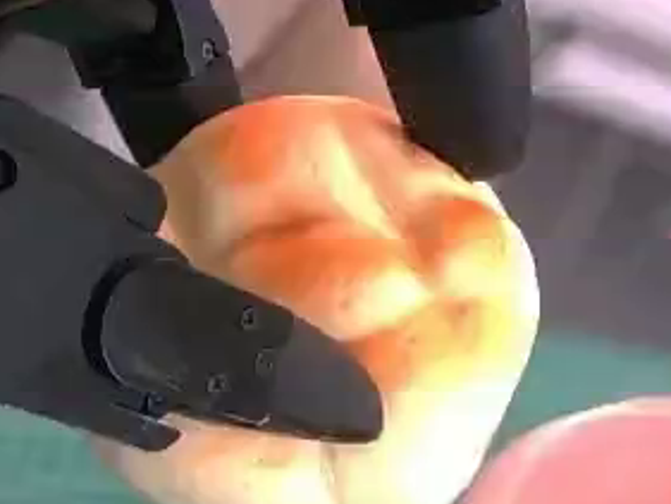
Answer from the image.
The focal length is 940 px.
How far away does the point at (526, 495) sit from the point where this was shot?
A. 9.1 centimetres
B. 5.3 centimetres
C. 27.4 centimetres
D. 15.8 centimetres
C
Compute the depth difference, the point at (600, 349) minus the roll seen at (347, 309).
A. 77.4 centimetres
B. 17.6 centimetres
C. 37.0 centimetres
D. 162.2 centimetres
C
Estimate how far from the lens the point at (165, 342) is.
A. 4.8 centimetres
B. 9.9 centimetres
B
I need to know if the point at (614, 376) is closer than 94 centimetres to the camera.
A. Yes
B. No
A
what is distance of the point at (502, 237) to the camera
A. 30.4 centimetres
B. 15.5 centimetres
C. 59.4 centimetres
B
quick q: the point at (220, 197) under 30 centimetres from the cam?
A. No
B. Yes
B
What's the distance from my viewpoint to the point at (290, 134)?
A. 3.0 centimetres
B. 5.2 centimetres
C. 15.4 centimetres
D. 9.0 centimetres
C
